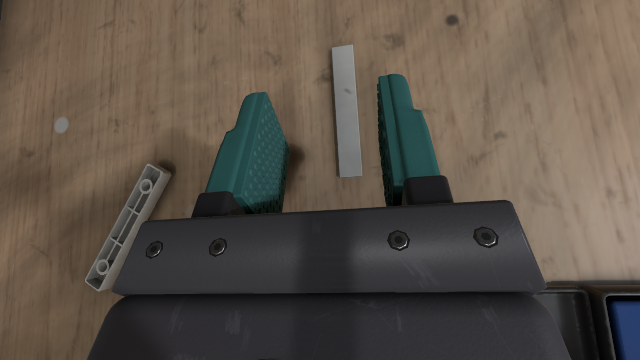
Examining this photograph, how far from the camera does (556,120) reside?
6.60 inches

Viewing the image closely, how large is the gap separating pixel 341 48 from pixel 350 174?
8.8cm

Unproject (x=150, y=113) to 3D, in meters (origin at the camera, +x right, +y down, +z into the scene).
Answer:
(-0.132, -0.052, 0.220)

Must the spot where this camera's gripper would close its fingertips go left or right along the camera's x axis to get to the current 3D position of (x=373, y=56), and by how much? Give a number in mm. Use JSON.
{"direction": "right", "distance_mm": 33}

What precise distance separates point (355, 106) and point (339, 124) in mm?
16

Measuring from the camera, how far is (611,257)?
154mm

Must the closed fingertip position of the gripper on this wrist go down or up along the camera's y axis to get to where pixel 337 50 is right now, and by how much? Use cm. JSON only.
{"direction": "up", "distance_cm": 6.2}

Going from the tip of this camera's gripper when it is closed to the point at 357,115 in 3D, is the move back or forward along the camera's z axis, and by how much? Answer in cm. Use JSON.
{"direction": "forward", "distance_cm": 5.9}

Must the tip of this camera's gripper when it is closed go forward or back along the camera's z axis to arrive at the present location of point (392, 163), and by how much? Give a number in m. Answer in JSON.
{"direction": "back", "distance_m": 0.045}

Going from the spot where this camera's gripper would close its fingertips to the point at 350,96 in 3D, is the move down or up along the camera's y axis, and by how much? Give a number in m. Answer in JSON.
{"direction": "up", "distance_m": 0.028}

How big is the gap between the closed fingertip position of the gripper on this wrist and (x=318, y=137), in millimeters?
65

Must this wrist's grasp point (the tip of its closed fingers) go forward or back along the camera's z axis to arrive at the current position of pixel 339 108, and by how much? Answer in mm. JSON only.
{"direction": "forward", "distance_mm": 61}

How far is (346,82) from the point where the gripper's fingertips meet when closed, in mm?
75

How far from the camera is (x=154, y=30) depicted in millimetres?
229

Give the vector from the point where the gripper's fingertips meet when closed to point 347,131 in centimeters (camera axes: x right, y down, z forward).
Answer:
(1.5, -0.4, 5.8)

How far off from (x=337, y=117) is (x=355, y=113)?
0.012 meters

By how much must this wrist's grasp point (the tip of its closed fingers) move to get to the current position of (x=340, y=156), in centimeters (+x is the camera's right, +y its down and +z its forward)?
(1.0, 1.3, 5.7)

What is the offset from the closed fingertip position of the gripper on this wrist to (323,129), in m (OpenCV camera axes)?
(-0.001, -0.007, 0.065)

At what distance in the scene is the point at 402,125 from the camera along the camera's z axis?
0.296 ft

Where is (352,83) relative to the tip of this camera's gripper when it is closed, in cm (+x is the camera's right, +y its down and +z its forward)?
(1.8, -3.7, 6.2)
